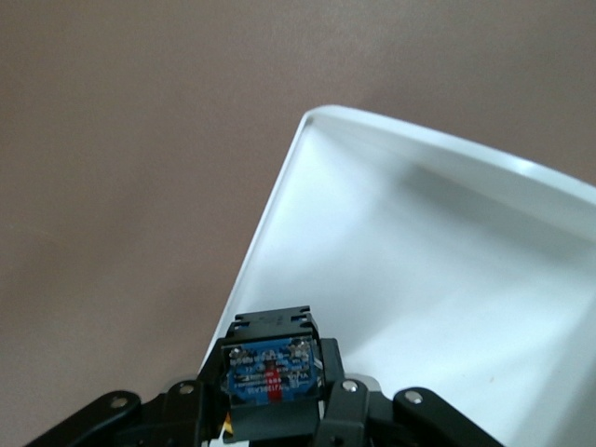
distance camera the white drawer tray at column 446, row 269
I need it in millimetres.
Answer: From the viewpoint of this photo, the white drawer tray at column 446, row 269 is 211 millimetres away.
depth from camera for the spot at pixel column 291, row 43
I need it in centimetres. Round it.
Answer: The z-distance from the camera to the spot at pixel column 291, row 43 is 23 centimetres.
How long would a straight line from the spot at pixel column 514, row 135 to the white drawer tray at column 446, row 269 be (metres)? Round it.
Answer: The distance of the spot at pixel column 514, row 135 from the white drawer tray at column 446, row 269 is about 0.11 metres.
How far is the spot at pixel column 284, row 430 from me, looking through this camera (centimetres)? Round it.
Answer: From the viewpoint of this photo, the spot at pixel column 284, row 430 is 12 centimetres away.
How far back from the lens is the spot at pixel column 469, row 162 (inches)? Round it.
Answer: The distance from the camera to the spot at pixel column 469, row 162 is 8 inches.
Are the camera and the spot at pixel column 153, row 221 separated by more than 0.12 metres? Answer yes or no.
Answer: yes
